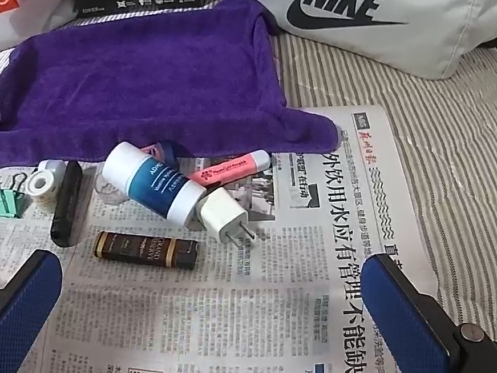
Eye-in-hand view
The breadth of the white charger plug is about 0.029 m.
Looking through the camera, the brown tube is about 0.247 m away.
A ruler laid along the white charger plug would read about 0.049 m.
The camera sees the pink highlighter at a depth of 0.286 m.
